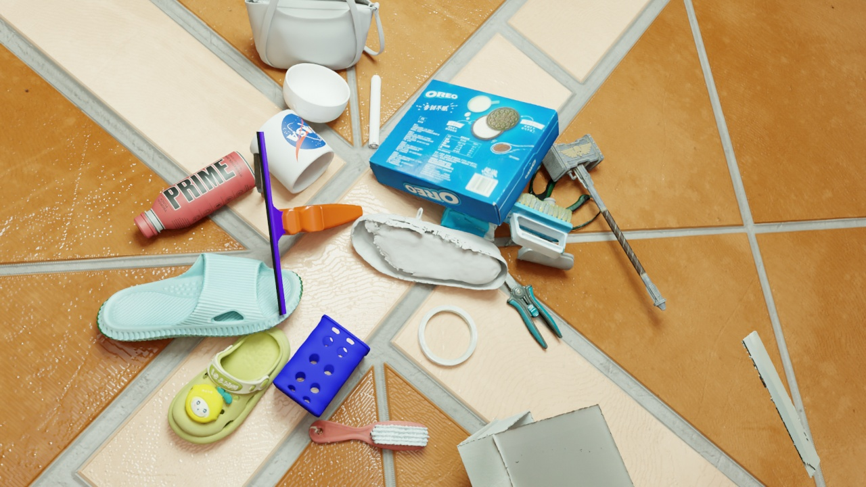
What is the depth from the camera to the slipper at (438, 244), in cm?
96.0
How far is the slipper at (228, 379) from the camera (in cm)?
84.0
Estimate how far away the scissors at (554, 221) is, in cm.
105.3
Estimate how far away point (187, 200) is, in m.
0.879
